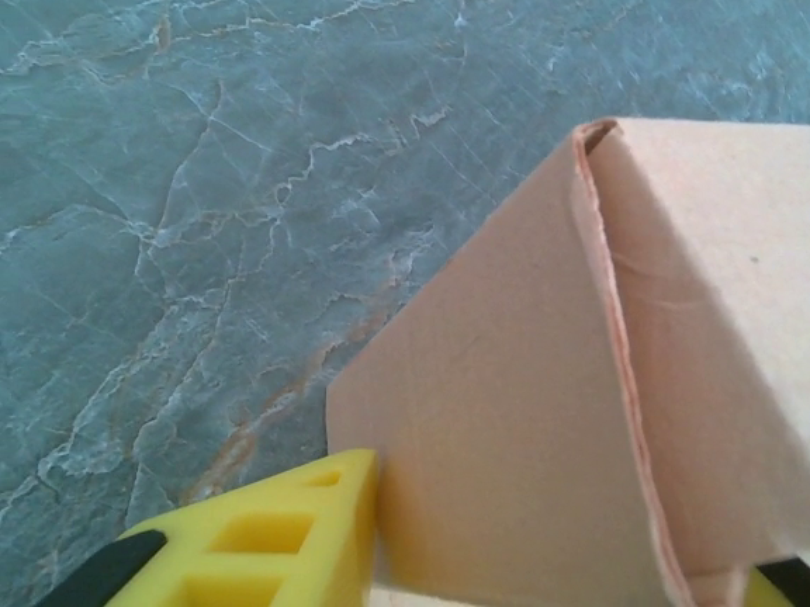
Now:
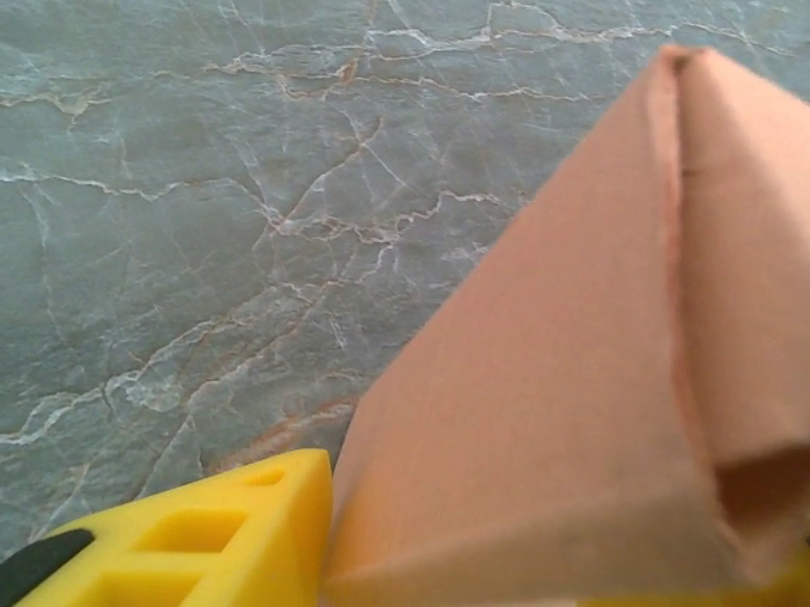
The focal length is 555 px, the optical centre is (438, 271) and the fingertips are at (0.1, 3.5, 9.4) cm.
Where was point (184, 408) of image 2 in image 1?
[132, 458]
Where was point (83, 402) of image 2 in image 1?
[21, 496]
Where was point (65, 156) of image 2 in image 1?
out of view
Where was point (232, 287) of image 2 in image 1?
[130, 321]
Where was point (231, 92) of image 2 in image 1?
[33, 98]
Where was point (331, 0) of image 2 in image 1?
out of view
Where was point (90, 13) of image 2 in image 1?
out of view
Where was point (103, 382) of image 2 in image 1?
[33, 469]
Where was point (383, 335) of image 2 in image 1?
[301, 314]
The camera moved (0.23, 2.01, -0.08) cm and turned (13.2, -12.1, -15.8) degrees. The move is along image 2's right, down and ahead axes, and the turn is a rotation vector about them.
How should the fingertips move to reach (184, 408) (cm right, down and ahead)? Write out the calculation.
Match in image 1: (132, 458)
Lens distortion: small
Without the rotation = (132, 458) rotated by (-13.2, 12.1, 15.8) degrees = (196, 508)
Shift in y = 508 − 408 = 100 px
Pixels from centre = 508 − 271 = 237 px
Depth = (focal length × move down − pixels from centre × move ahead) / shift = (555 × 2.01 − 237 × (-0.08)) / 100 = (1115.55 − (-18.96)) / 100 = 1134.51 / 100 = 11.3 cm
Right of the camera = (x − centre x) × depth / focal length = (184 − 438) × 11.3 / 555 = -5.2 cm
Down from the camera = (y − centre y) × depth / focal length = (408 − 271) × 11.3 / 555 = 2.8 cm
Offset = (right, down, depth) − fingertips = (-5.2, 2.8, 11.3) − (0.1, 3.5, 9.4) = (-5.3, -0.7, 1.9) cm
Between the fingers? no
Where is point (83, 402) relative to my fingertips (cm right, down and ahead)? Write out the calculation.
Match in image 1: (21, 496)
Lens distortion: small
Without the rotation = (21, 496) rotated by (-13.2, 12.1, 15.8) degrees = (94, 508)
Shift in y = 508 − 402 = 106 px
Pixels from centre = 508 − 271 = 237 px
Depth = (focal length × move down − pixels from centre × move ahead) / shift = (555 × 2.01 − 237 × (-0.08)) / 106 = (1115.55 − (-18.96)) / 106 = 1134.51 / 106 = 10.7 cm
Right of the camera = (x − centre x) × depth / focal length = (83 − 438) × 10.7 / 555 = -6.8 cm
Down from the camera = (y − centre y) × depth / focal length = (402 − 271) × 10.7 / 555 = 2.5 cm
Offset = (right, down, depth) − fingertips = (-6.8, 2.5, 10.7) − (0.1, 3.5, 9.4) = (-6.9, -1.0, 1.3) cm
Between the fingers? no
